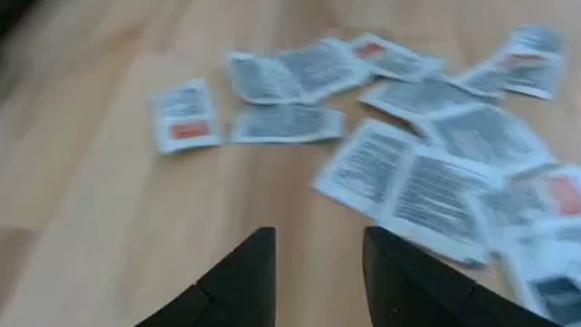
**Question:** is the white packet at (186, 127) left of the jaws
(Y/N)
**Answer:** Y

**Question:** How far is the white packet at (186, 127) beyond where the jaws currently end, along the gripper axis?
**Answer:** 15.3 centimetres

